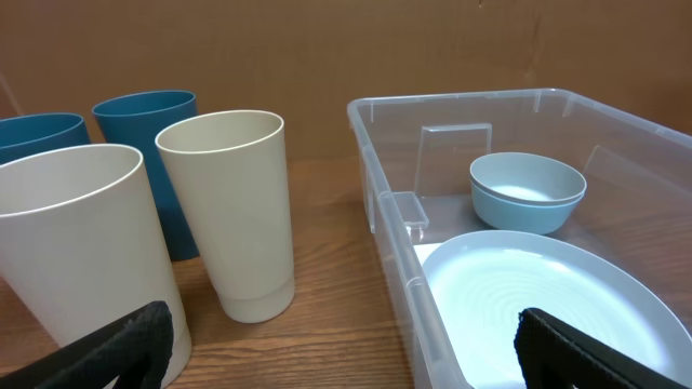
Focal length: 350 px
Laterally, the container at 424,134 lies away from the gripper tips by 9.7 cm to the right.
Seen from the wrist camera, the pale blue bowl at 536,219 is offset from the fingertips by 19.8 cm to the right.
To be in line with the plate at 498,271, the fingertips should slide 14.0 cm to the right.
